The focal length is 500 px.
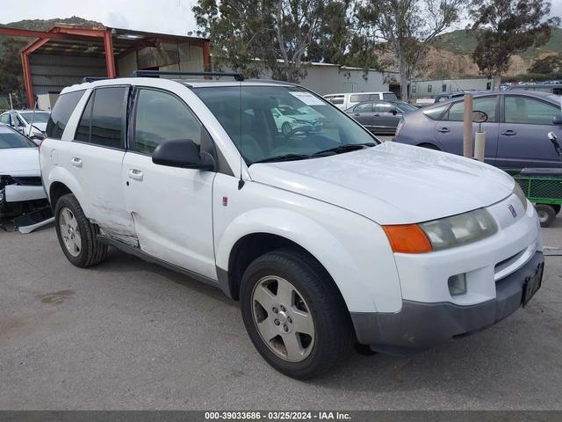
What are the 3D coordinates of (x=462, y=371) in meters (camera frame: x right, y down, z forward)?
(1.09, 0.96, 2.98)

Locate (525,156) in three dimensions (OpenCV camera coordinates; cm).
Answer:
(347, -77, 707)

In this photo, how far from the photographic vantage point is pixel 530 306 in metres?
3.81

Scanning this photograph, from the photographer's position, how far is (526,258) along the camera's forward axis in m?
2.84

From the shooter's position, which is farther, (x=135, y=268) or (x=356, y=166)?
(x=135, y=268)

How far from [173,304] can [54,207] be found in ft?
6.55

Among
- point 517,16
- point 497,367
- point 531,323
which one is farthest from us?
point 517,16

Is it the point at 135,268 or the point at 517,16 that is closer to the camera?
the point at 135,268

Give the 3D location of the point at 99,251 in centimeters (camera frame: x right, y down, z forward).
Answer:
(-176, 40, 482)

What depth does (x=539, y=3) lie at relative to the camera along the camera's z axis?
139 ft

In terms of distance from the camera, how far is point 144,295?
4289 mm

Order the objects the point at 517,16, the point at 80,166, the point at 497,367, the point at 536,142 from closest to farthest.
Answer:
1. the point at 497,367
2. the point at 80,166
3. the point at 536,142
4. the point at 517,16

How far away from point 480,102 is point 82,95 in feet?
18.9

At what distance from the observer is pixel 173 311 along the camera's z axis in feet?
13.0

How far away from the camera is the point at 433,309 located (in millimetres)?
2387

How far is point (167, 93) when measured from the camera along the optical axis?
374cm

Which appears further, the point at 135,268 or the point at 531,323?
the point at 135,268

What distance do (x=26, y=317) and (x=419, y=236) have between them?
125 inches

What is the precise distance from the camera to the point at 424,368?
304 cm

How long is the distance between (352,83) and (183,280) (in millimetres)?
42178

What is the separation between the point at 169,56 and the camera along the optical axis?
2981 centimetres

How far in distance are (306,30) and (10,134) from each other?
77.1 ft

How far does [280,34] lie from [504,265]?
91.4 feet
